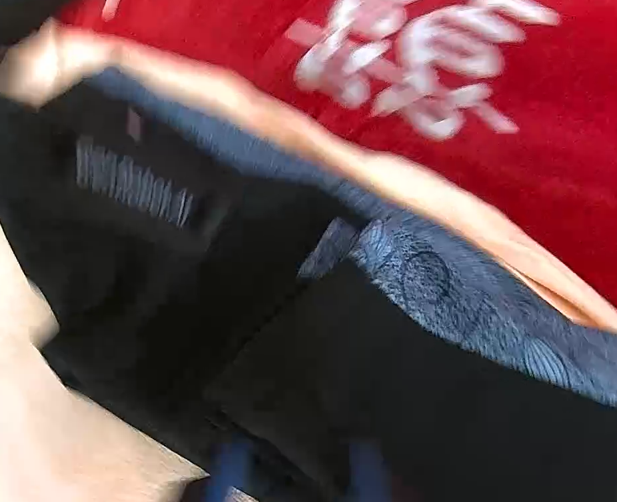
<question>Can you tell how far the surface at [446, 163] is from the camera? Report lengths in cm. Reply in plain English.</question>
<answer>Roughly 29.8 cm.</answer>
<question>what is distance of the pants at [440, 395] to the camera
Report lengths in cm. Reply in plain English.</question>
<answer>Roughly 17.2 cm from the viewpoint.</answer>
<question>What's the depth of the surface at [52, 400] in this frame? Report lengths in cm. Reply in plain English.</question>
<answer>Maybe 20.9 cm.</answer>
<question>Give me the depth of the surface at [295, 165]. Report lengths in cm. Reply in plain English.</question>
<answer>I'd estimate 30.3 cm.</answer>
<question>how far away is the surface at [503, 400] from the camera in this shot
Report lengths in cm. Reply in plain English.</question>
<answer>Looks like 17.0 cm.</answer>
